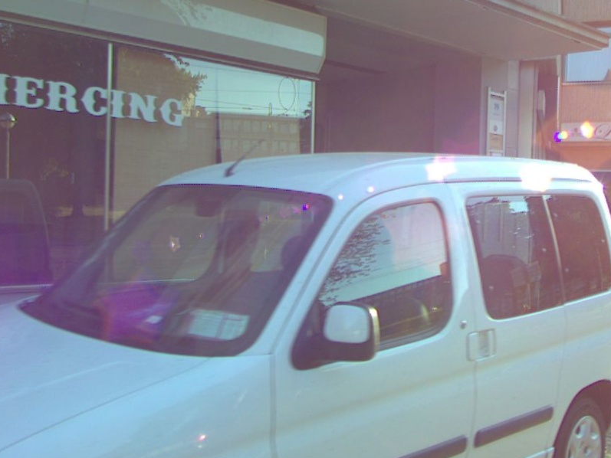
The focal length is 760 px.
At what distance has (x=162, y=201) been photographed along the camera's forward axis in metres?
3.41

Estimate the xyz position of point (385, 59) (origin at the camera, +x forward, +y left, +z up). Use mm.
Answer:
(12095, -1225, 2564)

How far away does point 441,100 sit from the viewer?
11.8 metres

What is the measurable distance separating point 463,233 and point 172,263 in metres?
1.25

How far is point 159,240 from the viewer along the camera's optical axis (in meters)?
3.10

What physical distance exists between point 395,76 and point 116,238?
32.8 ft

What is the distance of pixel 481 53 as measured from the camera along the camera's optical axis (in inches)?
446

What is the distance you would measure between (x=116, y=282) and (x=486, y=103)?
8.87 meters

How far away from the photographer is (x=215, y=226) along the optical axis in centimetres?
299

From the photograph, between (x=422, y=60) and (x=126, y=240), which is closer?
(x=126, y=240)

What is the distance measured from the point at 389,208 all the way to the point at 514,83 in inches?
373

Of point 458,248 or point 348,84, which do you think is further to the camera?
point 348,84

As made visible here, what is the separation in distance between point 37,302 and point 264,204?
110 centimetres

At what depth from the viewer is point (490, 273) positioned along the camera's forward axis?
339cm

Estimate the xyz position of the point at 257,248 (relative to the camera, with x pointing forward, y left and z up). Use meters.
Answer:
(2.79, 0.18, -0.07)

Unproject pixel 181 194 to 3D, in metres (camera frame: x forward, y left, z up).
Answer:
(3.33, 0.55, 0.15)

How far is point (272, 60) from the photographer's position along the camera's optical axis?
323 inches

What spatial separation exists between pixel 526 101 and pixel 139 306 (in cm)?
979

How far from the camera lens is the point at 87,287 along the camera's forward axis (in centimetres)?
331

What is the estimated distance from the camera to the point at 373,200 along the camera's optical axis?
299 cm

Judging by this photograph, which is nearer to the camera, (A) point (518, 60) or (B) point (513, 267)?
(B) point (513, 267)

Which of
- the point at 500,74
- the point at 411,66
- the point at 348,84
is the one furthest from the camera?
the point at 348,84

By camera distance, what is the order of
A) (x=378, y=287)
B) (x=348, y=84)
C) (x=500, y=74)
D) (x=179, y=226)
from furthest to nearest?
(x=348, y=84)
(x=500, y=74)
(x=378, y=287)
(x=179, y=226)
